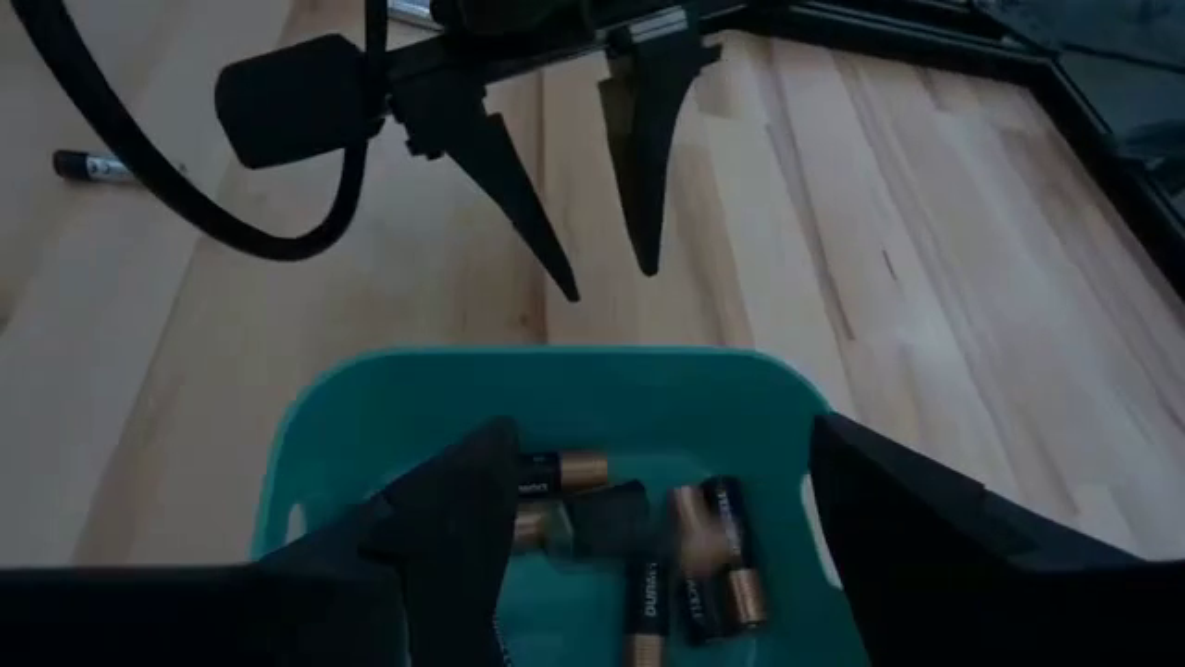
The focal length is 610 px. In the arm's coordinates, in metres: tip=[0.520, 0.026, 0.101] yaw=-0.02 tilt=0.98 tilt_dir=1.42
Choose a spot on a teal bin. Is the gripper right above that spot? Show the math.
Teal bin: at (697, 414)
Where the gripper would land: (566, 578)
Gap right in the picture ≈ 0.038 m
Gap up in the picture ≈ 0.048 m
Picture right, in the arm's axes = (cos(yaw), sin(yaw)) = (cos(-0.02), sin(-0.02)) = (1.000, -0.020)
Picture up, in the arm's axes = (-sin(yaw), cos(yaw)) = (0.020, 1.000)
Move = gap right × picture right + gap up × picture up = 0.038 × (1.000, -0.020) + 0.048 × (0.020, 1.000) = (0.039, 0.047) m
Target = tip + move = (0.520, 0.026) + (0.039, 0.047) = (0.559, 0.073) m
Length of the move = √(0.039² + 0.047²) = 0.061 m
Lined up (within 0.02 m)? 0.061 ≥ 0.02, so no
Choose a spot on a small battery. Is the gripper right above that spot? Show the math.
Small battery: at (648, 573)
Where the gripper would land: (566, 578)
Gap right in the picture ≈ 0.025 m
Gap up in the picture ≈ 0.000 m
Picture right, in the arm's axes = (cos(yaw), sin(yaw)) = (cos(-0.02), sin(-0.02)) = (1.000, -0.020)
Picture up, in the arm's axes = (-sin(yaw), cos(yaw)) = (0.020, 1.000)
Move = gap right × picture right + gap up × picture up = 0.025 × (1.000, -0.020) + 0.000 × (0.020, 1.000) = (0.025, -0.001) m
Target = tip + move = (0.520, 0.026) + (0.025, -0.001) = (0.545, 0.025) m
Length of the move = √(0.025² + (-0.001)²) = 0.025 m
Lined up (within 0.02 m)? 0.025 ≥ 0.02, so no
